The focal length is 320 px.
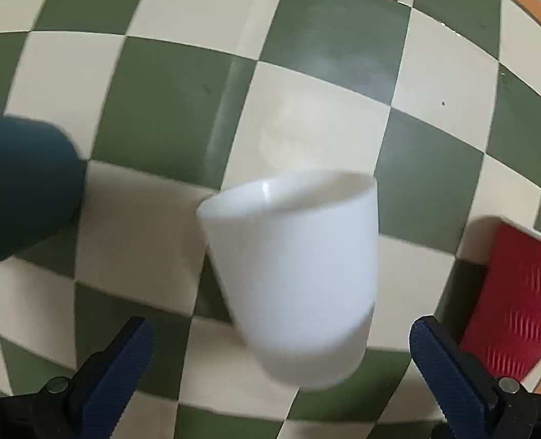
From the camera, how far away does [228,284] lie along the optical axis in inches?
4.62

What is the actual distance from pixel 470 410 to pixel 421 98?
162 mm

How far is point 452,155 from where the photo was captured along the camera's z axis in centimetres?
16.8

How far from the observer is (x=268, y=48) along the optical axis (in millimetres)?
148

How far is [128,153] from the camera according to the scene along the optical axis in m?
0.15

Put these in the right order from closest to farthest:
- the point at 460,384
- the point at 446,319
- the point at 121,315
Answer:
the point at 460,384, the point at 121,315, the point at 446,319

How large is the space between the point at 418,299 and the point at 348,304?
0.332 feet

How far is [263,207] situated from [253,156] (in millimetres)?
27

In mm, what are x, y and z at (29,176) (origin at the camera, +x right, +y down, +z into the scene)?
(-92, -17, 94)

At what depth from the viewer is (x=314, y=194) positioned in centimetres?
15.9

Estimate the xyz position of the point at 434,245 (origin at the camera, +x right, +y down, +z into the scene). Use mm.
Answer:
(102, 16, 177)

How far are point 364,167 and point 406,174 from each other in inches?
1.05

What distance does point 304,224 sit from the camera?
96 mm

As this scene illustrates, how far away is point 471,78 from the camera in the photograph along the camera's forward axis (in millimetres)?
160

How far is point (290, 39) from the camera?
0.487ft

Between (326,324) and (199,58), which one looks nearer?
(326,324)

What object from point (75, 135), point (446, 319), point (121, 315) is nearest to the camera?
point (75, 135)

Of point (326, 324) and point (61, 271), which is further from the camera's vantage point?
point (61, 271)

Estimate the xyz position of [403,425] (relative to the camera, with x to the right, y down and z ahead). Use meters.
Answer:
(0.112, 0.175, 0.207)

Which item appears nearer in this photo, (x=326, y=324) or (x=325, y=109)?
(x=326, y=324)

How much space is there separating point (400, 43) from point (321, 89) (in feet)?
0.20

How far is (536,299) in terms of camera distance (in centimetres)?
12.8

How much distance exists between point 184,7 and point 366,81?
0.11 metres
